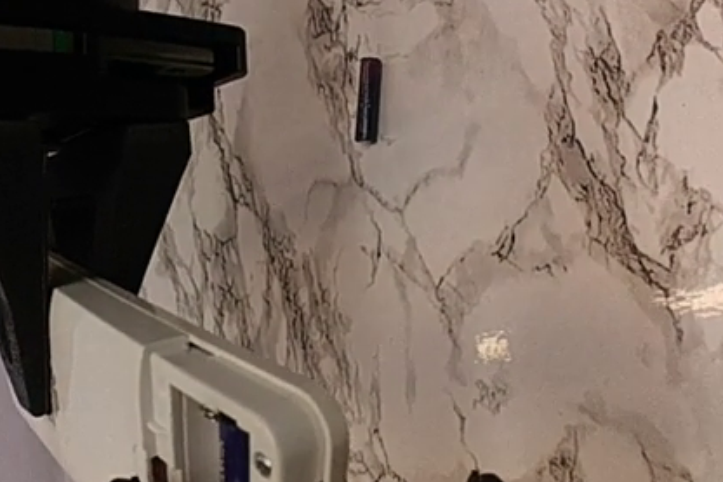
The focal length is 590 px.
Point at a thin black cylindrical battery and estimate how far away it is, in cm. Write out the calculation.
Position in the image: (369, 65)
Edge pixels: (366, 142), (371, 58)
Size in pixels = √((371 − 366)² + (142 − 58)²) = 84 px
Real size ≈ 4.2 cm
Distance = focal length × real size / size in pixels = 590 × 4.2 / 84 = 29.5 cm
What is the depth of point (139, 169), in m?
0.138
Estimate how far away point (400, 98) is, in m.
0.276
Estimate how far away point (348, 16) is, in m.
0.311
